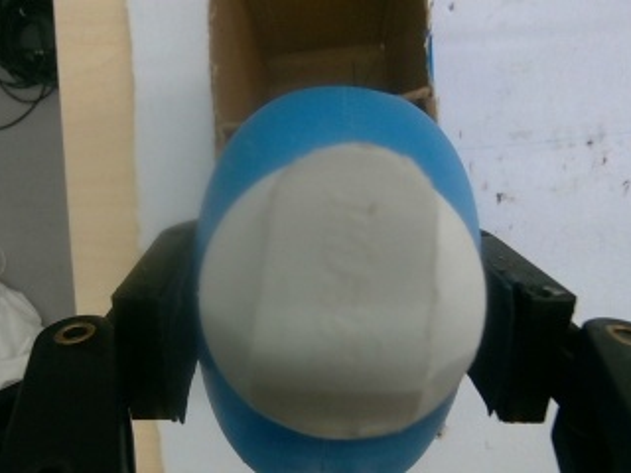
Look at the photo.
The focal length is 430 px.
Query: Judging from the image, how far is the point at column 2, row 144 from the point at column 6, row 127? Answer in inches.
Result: 1.9
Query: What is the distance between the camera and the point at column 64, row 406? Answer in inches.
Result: 2.1
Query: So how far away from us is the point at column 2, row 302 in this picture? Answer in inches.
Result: 41.5
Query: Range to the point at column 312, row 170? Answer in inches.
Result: 2.7
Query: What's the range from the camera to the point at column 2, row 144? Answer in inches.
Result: 42.9
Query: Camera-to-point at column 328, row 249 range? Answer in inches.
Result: 2.6
